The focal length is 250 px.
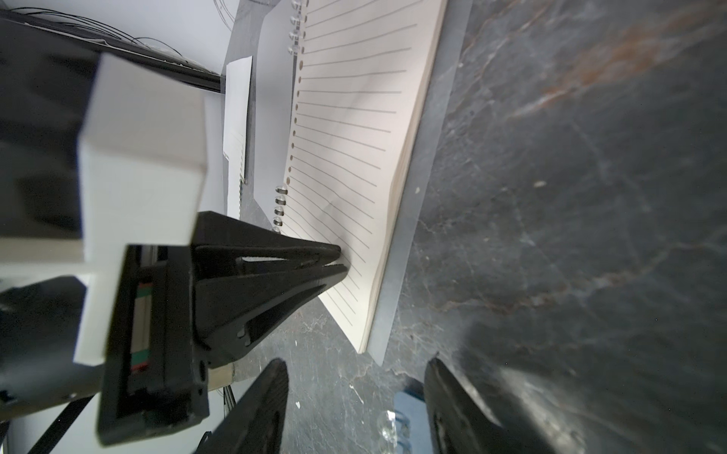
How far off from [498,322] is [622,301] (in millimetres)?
32

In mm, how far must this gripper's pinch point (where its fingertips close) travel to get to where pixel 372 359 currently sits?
52

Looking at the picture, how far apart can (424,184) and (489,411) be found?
0.266ft

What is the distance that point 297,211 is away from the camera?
0.224 metres

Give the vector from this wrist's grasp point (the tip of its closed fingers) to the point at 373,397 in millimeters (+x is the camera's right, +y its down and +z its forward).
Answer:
(9, 40, 49)

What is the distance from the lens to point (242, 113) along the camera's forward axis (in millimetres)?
417

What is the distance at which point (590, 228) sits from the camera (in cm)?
6.5

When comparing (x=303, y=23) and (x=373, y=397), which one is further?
(x=303, y=23)

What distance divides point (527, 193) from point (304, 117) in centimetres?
17.5

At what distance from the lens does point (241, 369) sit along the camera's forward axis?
0.477 m

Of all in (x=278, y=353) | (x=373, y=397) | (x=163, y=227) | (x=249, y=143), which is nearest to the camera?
(x=163, y=227)

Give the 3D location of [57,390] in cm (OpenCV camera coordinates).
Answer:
(-11.1, 5.7, 9.4)

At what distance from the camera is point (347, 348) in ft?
0.540

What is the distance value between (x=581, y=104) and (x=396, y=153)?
0.067 meters

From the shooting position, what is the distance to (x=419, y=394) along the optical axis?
115 mm

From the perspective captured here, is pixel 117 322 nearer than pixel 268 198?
Yes

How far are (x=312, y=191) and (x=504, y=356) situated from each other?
6.07 inches

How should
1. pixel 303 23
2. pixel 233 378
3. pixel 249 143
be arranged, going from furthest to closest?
pixel 233 378 → pixel 249 143 → pixel 303 23

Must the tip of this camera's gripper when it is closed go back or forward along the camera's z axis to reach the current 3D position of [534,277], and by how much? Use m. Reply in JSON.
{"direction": "back", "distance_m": 0.019}

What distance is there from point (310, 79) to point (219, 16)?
475 mm

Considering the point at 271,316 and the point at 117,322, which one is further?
the point at 271,316

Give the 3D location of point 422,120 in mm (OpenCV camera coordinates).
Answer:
(28, -42, 108)

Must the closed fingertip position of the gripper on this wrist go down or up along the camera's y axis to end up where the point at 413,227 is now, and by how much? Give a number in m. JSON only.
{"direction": "up", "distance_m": 0.050}

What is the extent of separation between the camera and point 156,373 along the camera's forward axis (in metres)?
0.088

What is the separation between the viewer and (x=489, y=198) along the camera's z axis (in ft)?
0.283

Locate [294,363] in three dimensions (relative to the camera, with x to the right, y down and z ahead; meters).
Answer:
(-0.060, 0.125, 0.248)

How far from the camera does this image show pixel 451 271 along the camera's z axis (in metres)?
0.099
